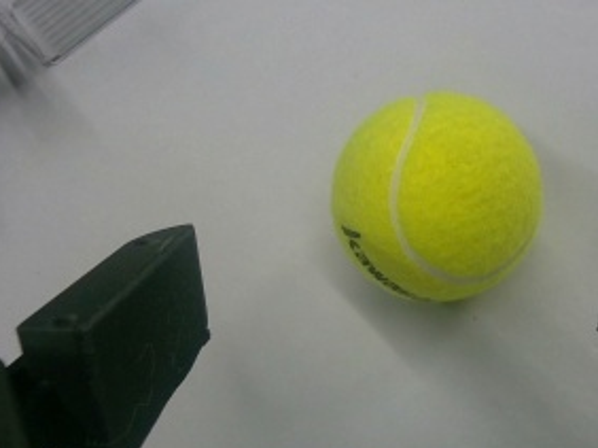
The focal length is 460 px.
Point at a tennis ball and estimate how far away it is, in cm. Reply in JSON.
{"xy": [437, 187], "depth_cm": 11.9}
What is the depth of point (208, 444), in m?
0.164
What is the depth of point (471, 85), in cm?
20.8
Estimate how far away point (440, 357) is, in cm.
15.9
